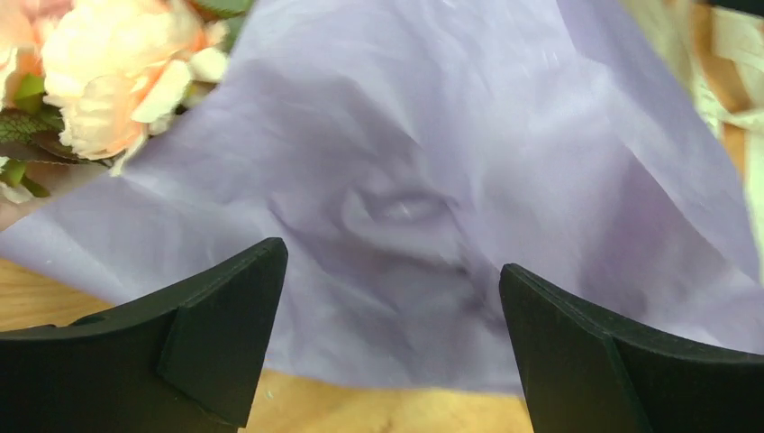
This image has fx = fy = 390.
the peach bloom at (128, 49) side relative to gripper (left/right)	left
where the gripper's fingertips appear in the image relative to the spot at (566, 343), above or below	above
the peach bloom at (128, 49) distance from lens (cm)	13.2
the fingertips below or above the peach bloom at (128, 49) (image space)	below
